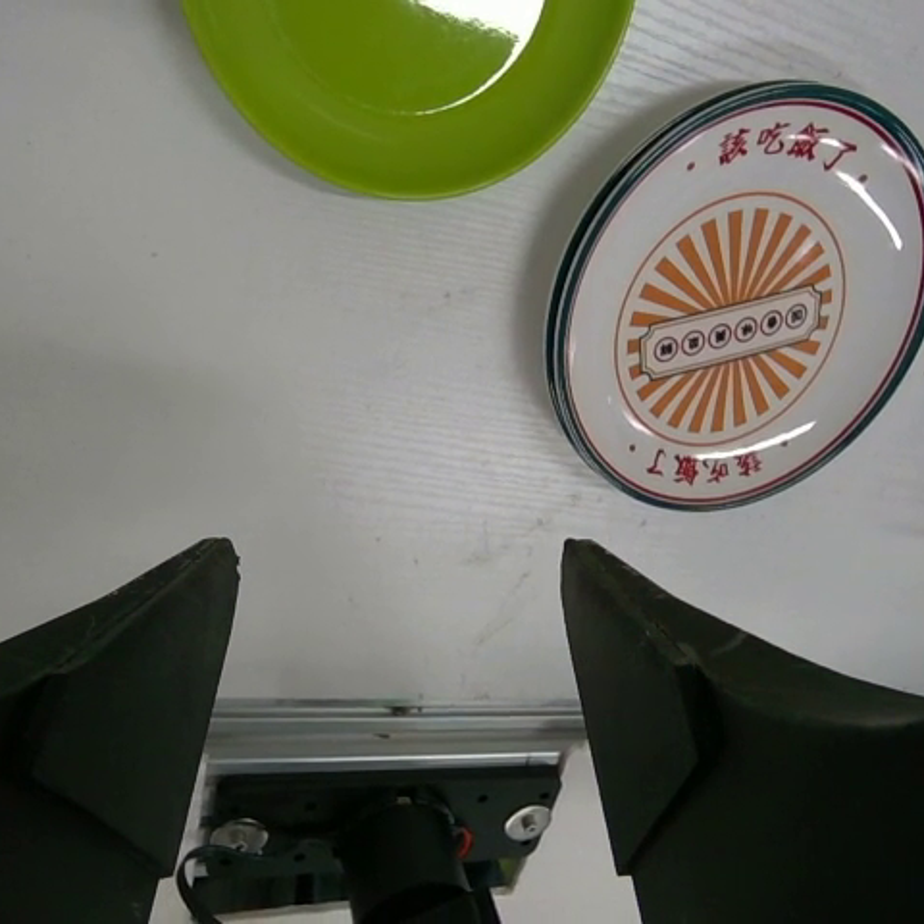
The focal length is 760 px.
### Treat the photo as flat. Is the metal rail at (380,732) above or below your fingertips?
The metal rail at (380,732) appears below the fingertips in the photo.

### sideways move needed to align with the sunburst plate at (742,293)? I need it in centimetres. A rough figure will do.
14 centimetres to the right.

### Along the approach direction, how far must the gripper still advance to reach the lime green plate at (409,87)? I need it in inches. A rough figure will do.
Something like 7 inches.

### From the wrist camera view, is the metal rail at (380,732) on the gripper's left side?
Yes.

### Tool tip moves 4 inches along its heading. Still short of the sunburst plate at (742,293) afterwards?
Yes.

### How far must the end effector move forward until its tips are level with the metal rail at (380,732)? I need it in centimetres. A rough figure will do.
Something like 6 centimetres.

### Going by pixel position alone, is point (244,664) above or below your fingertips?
Point (244,664) appears below the fingertips in the image.

